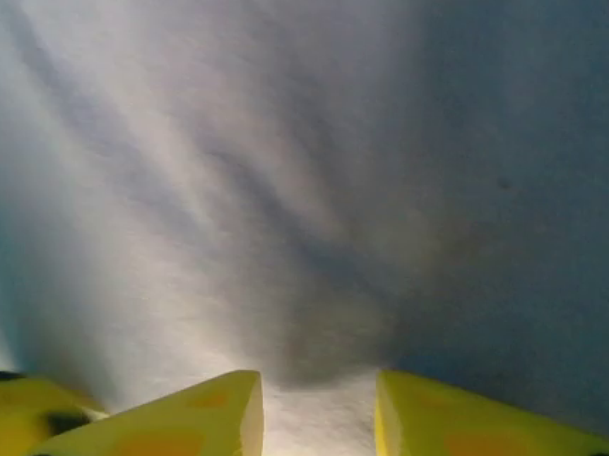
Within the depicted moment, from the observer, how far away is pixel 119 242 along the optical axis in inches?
5.25

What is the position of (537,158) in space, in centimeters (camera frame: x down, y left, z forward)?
(-0.9, -2.9, 6.9)

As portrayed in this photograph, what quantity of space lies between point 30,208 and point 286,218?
89 mm

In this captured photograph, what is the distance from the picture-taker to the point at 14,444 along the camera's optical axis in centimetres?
14.4

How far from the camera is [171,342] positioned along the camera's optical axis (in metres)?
0.136

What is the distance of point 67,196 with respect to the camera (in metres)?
0.139

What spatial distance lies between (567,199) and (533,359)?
0.081 ft

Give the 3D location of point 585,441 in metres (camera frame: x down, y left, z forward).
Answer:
(0.025, -0.034, 0.067)

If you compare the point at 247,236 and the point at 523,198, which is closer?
the point at 523,198

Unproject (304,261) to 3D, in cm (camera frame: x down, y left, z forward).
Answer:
(0.6, 0.0, 10.1)

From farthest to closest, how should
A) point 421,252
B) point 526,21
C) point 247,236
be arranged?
point 247,236 > point 421,252 > point 526,21

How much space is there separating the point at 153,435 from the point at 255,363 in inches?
1.97

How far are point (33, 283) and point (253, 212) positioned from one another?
9.7 centimetres

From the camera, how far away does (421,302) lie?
0.089 metres

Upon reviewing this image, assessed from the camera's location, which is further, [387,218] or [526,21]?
[387,218]

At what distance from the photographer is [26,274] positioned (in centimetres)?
16.6

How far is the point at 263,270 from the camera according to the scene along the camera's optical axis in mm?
108

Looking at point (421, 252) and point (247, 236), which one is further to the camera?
point (247, 236)

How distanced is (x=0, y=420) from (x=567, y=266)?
0.456 feet

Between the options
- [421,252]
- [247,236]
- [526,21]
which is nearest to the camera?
[526,21]

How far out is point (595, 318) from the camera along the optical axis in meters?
0.071

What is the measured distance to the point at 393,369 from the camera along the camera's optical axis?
0.098 meters
